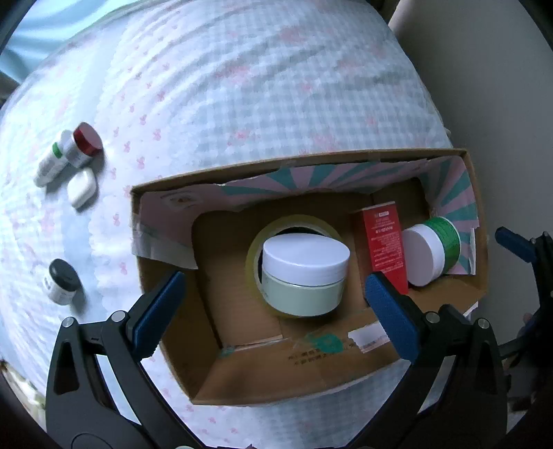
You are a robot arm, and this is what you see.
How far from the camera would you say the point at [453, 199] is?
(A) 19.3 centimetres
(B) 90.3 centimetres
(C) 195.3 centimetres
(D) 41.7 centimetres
A

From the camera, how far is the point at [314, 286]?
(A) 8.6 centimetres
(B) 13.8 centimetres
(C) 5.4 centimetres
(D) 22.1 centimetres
B

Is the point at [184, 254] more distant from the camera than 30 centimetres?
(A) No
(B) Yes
A

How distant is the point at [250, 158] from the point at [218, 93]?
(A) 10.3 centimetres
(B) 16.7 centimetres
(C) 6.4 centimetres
A

